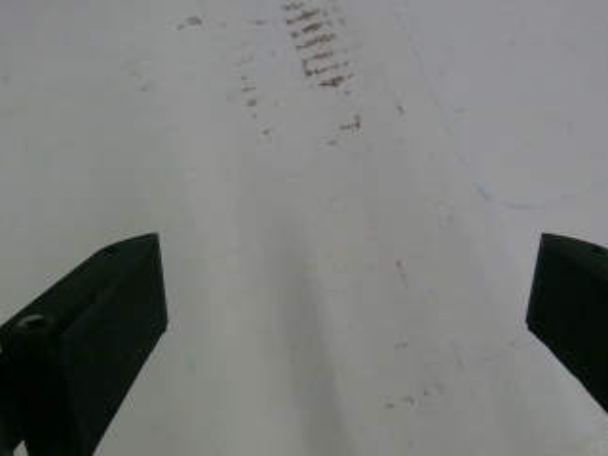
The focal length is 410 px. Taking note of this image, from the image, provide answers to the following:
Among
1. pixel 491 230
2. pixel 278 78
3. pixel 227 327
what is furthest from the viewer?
pixel 278 78

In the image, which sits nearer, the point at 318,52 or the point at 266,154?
the point at 266,154

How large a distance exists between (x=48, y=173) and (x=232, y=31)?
148mm

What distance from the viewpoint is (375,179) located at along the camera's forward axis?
25.1 cm

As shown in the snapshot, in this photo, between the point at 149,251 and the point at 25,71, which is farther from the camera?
the point at 25,71

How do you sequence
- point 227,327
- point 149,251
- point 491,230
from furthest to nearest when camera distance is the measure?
point 491,230 > point 227,327 > point 149,251

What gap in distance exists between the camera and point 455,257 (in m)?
0.239

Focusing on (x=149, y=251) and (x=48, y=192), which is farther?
(x=48, y=192)

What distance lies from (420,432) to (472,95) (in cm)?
20.9

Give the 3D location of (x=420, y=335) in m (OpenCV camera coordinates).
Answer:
(0.064, 0.059, 0.226)

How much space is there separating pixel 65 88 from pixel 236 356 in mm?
198

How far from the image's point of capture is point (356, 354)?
0.222m

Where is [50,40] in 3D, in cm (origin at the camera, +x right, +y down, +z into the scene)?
(-16.6, -12.2, 27.0)

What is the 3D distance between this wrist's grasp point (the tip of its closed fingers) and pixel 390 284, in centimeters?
12.9

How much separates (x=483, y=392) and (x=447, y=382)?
0.78 inches

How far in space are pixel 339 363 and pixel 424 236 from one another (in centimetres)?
8.8

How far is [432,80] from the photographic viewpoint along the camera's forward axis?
27.3 centimetres

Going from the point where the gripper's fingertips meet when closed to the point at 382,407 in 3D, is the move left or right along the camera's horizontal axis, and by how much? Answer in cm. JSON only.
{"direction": "right", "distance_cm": 3.1}

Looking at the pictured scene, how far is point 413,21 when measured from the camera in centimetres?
28.6

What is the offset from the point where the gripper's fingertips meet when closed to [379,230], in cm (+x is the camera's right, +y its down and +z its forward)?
(3.4, -0.5, 13.0)

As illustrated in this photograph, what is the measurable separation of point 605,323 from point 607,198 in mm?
228

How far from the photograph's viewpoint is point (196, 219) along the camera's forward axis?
239mm

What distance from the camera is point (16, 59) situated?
10.42 inches

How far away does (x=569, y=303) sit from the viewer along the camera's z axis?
84mm

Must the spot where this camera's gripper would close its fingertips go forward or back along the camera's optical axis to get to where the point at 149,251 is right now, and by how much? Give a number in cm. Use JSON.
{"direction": "back", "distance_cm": 2.4}

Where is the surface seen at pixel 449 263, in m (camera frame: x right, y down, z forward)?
(0.084, 0.020, 0.238)

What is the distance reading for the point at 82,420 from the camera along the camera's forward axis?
0.065 m
